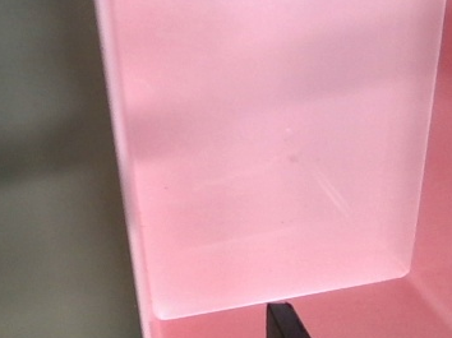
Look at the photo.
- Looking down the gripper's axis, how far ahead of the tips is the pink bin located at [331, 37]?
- Approx. 0.169 m.
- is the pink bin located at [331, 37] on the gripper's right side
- Yes.
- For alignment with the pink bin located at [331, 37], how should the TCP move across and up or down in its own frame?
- Right 0.128 m, up 0.102 m.
